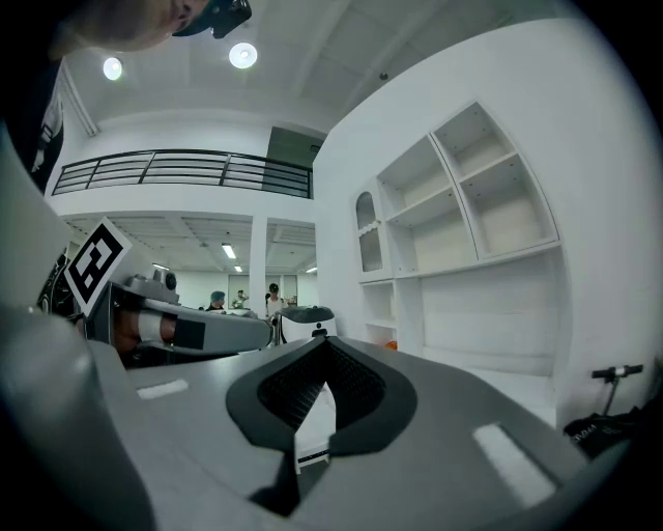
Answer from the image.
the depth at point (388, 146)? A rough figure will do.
~1.0 metres.
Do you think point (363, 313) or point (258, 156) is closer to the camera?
Point (363, 313).
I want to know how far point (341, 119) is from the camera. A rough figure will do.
~3.1 metres.
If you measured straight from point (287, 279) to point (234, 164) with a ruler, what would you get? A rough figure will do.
~3.4 metres.
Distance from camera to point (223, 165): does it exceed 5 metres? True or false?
False.
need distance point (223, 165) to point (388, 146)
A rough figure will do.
~2.5 metres.
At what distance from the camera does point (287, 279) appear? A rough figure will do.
~4.7 metres.
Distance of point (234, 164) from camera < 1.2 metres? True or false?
False.
